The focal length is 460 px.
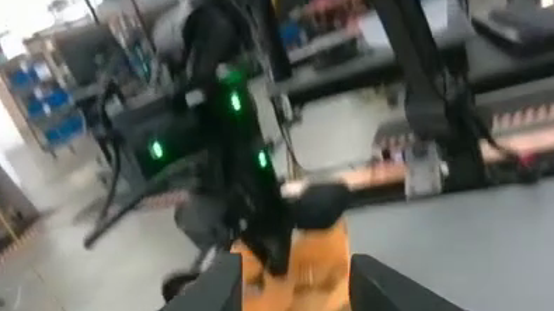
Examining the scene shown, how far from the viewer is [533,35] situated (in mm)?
927

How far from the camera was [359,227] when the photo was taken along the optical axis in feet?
2.144

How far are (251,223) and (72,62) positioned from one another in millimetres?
4492

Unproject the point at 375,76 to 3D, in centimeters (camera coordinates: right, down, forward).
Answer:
(21.3, -17.1, 102.0)

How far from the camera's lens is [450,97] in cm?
58.8

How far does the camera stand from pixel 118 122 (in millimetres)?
360

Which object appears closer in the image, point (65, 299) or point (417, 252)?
point (417, 252)

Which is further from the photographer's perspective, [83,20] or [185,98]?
[83,20]

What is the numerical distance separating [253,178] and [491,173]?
397 millimetres

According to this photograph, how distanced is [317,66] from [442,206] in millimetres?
574

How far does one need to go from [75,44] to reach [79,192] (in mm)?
1694

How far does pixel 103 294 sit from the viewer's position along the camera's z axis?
267.4 centimetres

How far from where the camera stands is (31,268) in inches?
136.10

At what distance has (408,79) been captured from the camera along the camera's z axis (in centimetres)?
59.2

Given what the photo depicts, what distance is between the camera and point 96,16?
4672 mm

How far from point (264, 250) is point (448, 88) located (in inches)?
12.64

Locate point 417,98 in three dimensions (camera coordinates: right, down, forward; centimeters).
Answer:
(18.0, -7.2, 60.3)

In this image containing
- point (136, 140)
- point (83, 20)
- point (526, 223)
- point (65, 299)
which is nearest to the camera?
point (136, 140)

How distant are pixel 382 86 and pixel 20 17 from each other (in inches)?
185.24

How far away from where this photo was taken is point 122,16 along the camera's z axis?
4.717m

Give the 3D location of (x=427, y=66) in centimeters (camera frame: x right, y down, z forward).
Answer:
(18.2, -10.7, 57.2)

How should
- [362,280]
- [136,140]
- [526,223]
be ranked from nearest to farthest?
[362,280], [136,140], [526,223]

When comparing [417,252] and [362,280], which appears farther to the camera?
[417,252]
